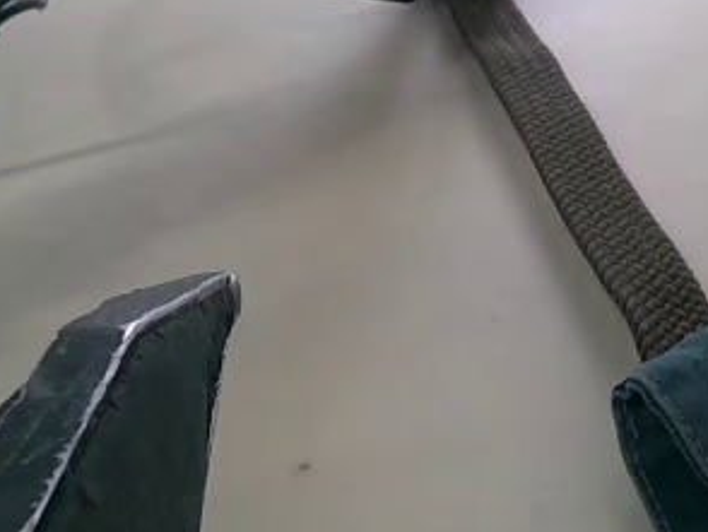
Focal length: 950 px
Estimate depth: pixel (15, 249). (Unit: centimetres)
34.8 centimetres.
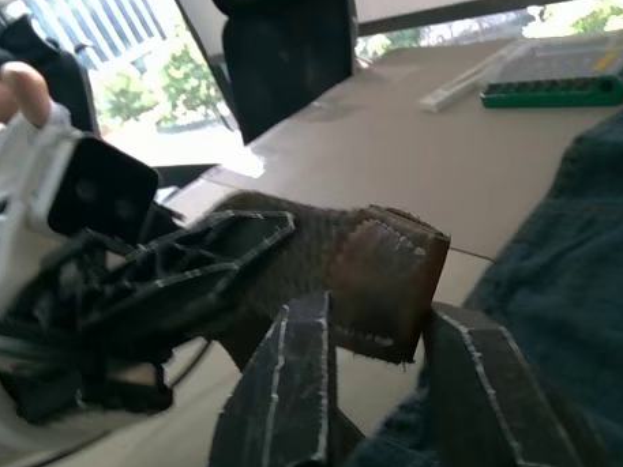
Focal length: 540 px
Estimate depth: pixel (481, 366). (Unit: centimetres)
7.1 centimetres.
